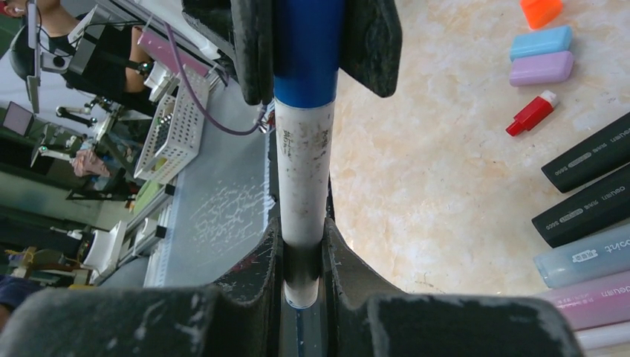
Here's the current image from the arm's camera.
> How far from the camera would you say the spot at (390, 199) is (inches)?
About 13.2 in.
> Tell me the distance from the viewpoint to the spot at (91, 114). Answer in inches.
About 101.4 in.
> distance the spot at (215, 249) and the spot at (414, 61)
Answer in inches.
About 16.8 in.
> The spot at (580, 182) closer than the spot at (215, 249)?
Yep.
